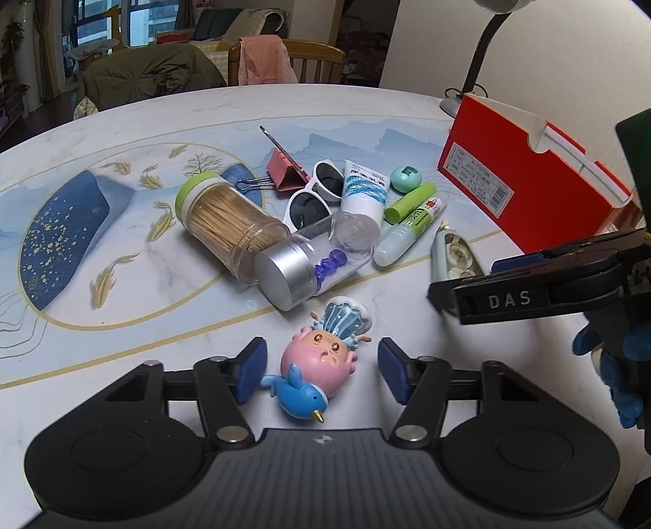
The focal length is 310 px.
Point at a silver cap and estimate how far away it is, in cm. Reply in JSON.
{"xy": [283, 269], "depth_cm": 16.3}
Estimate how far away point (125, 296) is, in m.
0.176
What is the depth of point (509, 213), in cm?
28.7
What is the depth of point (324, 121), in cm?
40.8
